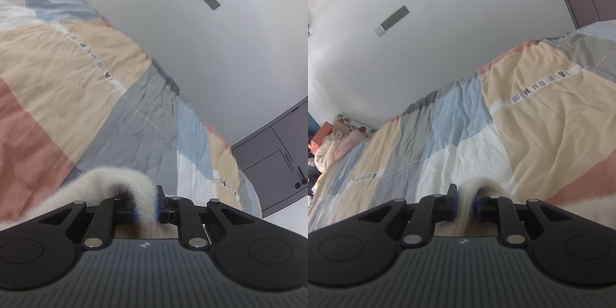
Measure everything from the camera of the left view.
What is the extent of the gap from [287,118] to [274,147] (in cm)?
36.6

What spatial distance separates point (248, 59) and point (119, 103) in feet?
4.51

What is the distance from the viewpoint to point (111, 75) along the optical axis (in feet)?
1.03

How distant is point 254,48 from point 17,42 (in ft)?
5.00

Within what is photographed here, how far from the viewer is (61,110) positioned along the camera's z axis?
0.20m

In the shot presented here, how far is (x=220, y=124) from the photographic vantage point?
5.266 ft

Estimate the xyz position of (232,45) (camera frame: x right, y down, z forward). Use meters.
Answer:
(0.612, -0.830, 1.114)

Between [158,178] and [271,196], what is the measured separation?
4.329ft

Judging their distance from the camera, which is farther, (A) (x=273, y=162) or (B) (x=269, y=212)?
(A) (x=273, y=162)

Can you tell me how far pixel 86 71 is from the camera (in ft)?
0.86

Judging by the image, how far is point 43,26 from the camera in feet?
0.71

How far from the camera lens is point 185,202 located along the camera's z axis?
0.11 m

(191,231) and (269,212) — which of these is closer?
(191,231)

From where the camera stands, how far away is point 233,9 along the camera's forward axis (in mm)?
910

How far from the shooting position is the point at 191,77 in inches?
52.55

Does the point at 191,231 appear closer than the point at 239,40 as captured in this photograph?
Yes

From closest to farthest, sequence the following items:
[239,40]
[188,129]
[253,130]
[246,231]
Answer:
[246,231]
[188,129]
[239,40]
[253,130]

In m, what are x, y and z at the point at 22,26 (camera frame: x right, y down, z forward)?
(-0.220, -0.214, 0.182)

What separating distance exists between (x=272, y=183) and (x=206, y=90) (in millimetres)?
952

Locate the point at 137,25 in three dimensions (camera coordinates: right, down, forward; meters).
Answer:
(-0.112, -0.949, 1.084)

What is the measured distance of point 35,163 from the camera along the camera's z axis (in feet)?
0.50

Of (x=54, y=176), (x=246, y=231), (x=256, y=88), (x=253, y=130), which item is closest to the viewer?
(x=246, y=231)

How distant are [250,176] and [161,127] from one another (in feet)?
4.61
